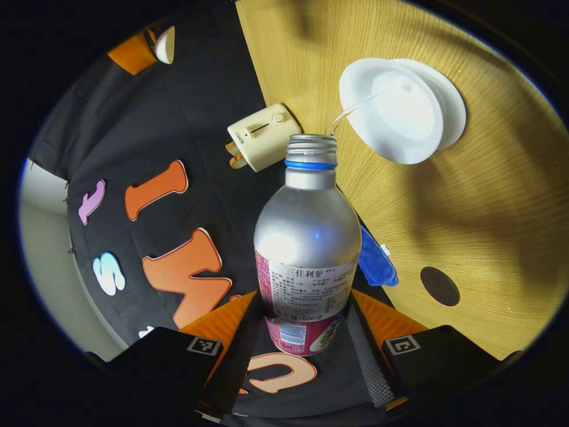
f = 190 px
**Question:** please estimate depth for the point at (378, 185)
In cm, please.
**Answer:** 26.9 cm

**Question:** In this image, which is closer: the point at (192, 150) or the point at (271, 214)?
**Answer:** the point at (271, 214)

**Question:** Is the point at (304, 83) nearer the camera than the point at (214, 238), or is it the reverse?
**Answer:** the point at (304, 83)

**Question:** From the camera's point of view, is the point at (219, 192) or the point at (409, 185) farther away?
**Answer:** the point at (219, 192)

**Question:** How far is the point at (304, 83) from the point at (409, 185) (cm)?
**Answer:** 25.6 cm

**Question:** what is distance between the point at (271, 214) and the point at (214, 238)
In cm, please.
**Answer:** 50.6 cm

